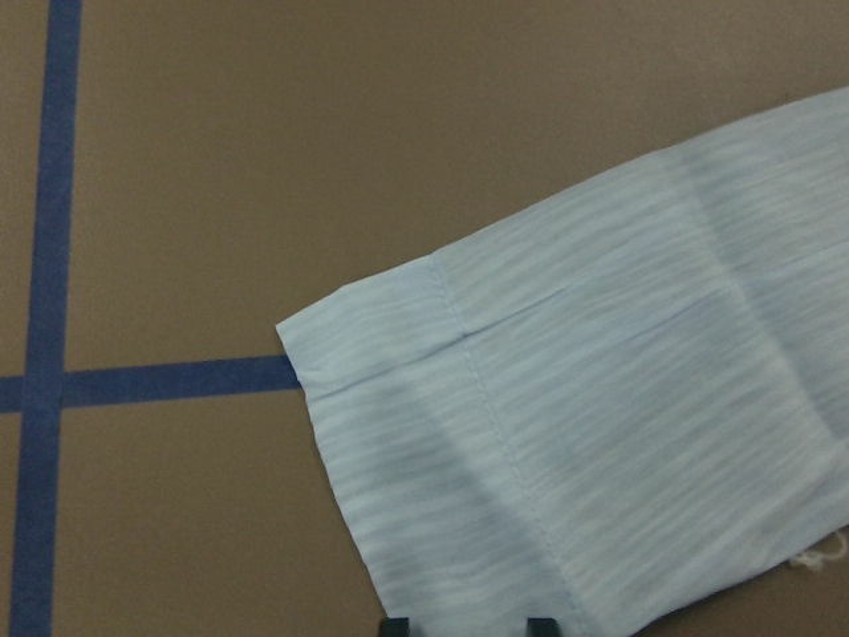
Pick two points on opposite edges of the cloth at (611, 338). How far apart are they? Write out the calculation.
Real size ≈ 11.8 cm
Edge pixels: (550, 197), (720, 587)
Apparent size = √((720 - 550)² + (587 - 197)²) = 425 px
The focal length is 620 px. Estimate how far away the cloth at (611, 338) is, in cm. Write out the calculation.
Depth = focal length · real size / apparent size = 620 · 11.8 / 425 = 17.2 cm
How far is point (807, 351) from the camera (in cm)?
18.3
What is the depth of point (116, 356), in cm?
16.8
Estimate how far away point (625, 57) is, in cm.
20.8
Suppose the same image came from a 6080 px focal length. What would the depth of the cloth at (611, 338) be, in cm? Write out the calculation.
Depth = focal length · real size / apparent size = 6080 · 11.8 / 425 = 168.8 cm
